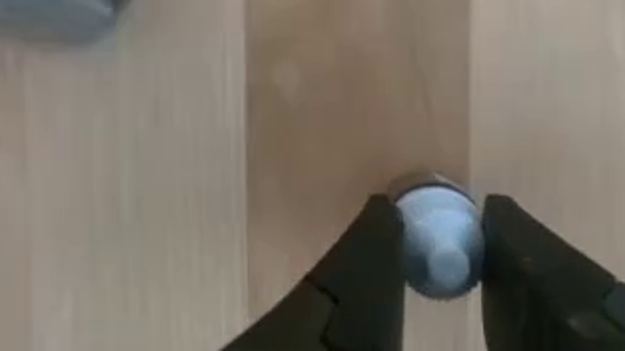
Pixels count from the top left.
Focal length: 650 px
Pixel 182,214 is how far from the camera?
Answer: 142 mm.
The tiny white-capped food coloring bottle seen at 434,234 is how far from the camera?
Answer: 97 mm.
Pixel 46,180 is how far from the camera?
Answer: 142 mm.
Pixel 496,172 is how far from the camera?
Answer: 139 mm.
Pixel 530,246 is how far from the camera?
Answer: 86 mm.
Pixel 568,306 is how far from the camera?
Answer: 69 mm.
